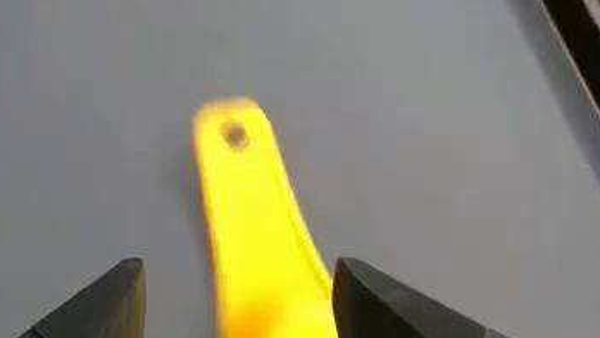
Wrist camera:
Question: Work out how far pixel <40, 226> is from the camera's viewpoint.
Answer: about 200 mm

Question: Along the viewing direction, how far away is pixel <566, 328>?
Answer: about 222 mm

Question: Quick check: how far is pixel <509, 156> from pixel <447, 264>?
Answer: about 61 mm

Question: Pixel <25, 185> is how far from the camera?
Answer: about 207 mm

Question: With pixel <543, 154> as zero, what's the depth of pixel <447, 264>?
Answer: about -35 mm

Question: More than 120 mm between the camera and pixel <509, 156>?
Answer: yes

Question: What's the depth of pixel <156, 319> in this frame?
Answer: about 193 mm

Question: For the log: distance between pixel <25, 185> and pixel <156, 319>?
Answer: about 76 mm

